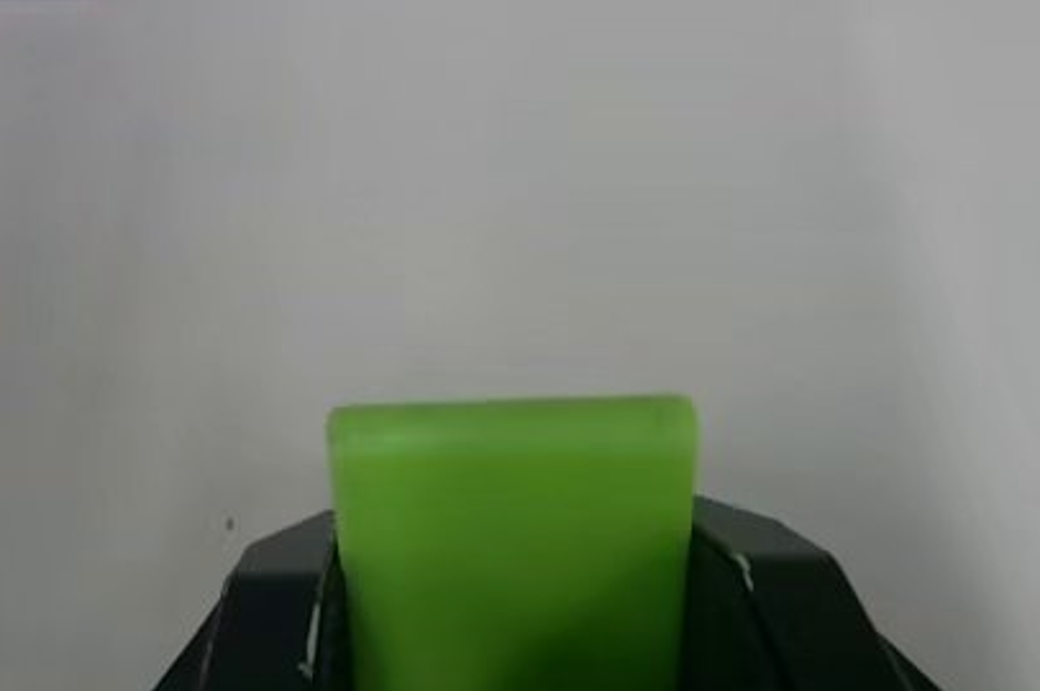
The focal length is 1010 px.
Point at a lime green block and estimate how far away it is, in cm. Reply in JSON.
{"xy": [511, 531], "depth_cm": 8.0}
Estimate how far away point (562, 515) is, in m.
0.079
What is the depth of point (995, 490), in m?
0.100
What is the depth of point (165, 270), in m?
0.131
